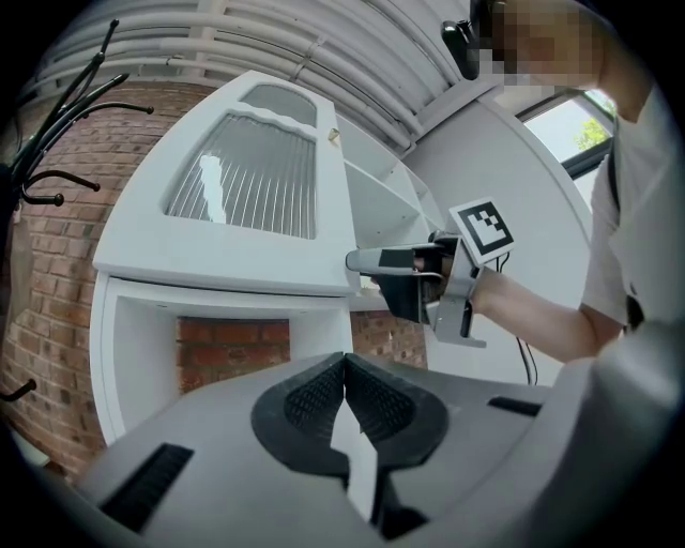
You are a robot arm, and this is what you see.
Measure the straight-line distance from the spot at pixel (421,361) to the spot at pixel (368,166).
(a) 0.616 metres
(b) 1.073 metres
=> (b)
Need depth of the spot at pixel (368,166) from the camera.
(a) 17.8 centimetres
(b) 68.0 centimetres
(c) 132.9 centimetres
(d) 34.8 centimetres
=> (b)
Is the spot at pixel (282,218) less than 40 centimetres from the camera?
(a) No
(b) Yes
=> (b)
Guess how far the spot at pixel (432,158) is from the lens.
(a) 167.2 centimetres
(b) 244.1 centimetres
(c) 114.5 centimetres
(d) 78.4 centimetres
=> (c)
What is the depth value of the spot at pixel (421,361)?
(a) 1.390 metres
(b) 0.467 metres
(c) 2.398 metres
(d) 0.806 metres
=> (d)
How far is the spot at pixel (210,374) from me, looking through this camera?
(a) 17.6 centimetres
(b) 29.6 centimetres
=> (b)
